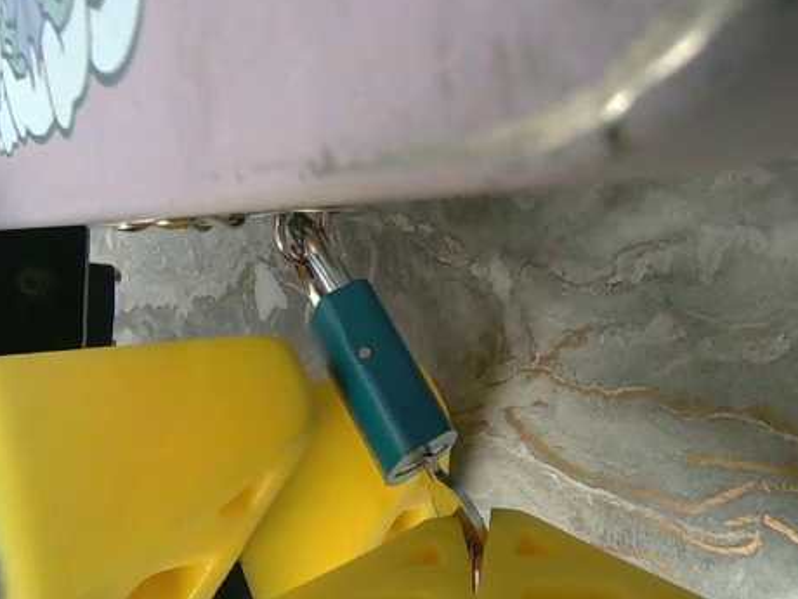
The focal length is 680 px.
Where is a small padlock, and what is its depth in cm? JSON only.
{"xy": [405, 426], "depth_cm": 10.4}
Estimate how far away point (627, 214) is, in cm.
10.7
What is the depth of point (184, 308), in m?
0.272
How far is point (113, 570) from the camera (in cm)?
7.1
